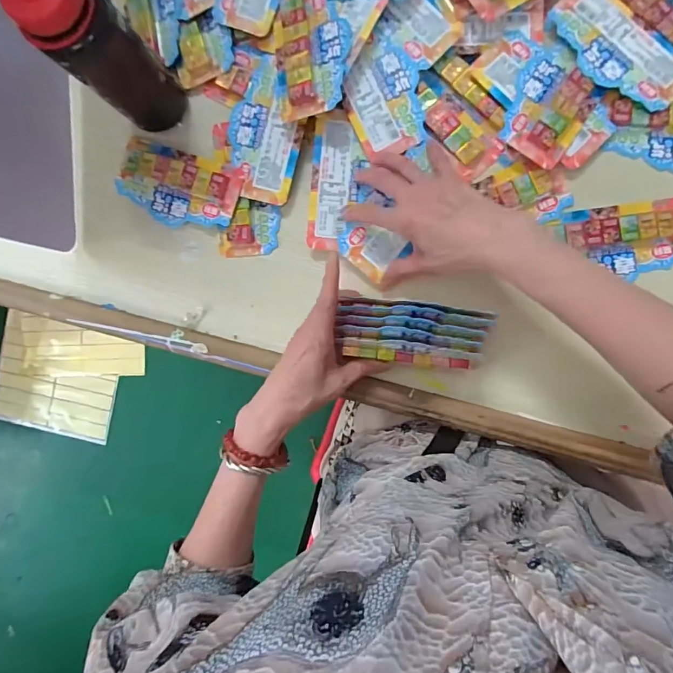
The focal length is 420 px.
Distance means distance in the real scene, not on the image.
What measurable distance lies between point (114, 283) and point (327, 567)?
384 millimetres

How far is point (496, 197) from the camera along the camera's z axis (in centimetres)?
40.5

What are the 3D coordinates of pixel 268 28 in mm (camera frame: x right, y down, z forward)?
(-70, -321, 422)

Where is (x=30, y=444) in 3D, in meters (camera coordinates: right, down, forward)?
(-0.821, 0.288, 1.188)

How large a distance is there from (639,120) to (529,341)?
23.8cm

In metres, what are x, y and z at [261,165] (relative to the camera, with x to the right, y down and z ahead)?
(-0.077, -0.179, 0.430)

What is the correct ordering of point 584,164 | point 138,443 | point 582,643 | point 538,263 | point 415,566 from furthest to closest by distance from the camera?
point 138,443
point 584,164
point 538,263
point 415,566
point 582,643

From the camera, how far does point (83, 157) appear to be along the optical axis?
1.522 feet

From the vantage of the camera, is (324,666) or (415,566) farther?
(415,566)

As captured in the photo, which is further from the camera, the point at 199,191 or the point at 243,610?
the point at 199,191

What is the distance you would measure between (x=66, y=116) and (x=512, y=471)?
575 millimetres

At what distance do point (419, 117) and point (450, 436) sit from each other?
325 mm

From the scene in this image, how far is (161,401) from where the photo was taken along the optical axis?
1158 millimetres

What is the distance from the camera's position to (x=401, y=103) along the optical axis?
1.329 ft

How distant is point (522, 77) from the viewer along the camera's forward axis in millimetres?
391

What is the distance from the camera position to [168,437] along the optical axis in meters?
1.221

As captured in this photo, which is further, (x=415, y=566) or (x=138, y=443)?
(x=138, y=443)

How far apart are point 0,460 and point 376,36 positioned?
1.382 m

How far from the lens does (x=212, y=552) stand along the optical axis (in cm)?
35.5

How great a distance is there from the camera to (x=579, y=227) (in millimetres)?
394

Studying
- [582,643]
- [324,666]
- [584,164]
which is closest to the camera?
[582,643]

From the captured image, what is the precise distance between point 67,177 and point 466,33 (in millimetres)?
442

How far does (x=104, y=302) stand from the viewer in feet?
1.555
